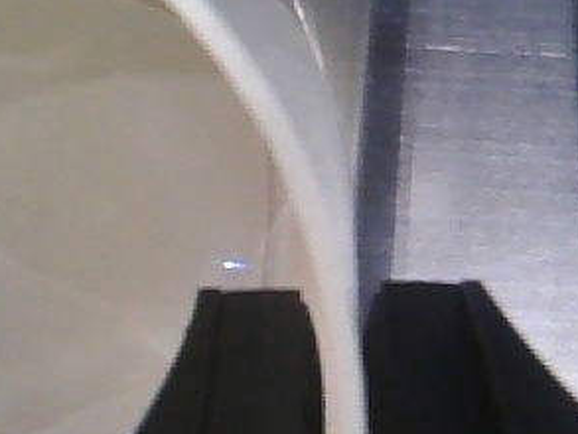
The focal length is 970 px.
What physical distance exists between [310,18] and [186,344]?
108mm

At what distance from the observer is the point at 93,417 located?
0.660ft

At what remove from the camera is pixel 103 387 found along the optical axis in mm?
202

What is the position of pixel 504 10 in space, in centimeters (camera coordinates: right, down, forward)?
(4.2, -4.0, 18.6)

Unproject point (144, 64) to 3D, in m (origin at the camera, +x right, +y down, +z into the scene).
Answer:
(-0.028, -0.029, 0.187)

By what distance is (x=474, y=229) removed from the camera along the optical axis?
196mm

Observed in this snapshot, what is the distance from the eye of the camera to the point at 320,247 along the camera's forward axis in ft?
0.590

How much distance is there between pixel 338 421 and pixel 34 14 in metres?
0.125

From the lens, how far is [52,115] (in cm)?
19.1

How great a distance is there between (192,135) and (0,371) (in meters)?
0.060

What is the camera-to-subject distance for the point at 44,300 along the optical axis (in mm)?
200

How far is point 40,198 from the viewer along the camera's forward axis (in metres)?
0.195

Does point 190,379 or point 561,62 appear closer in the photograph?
point 190,379

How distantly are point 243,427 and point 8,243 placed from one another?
0.412 feet

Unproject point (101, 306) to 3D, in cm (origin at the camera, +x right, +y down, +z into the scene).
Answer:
(-3.7, 1.7, 20.0)

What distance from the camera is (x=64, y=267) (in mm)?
198

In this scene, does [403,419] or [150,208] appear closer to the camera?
[403,419]

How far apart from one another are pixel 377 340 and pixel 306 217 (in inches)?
3.46

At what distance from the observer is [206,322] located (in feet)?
0.328

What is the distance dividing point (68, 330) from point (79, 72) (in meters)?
0.052
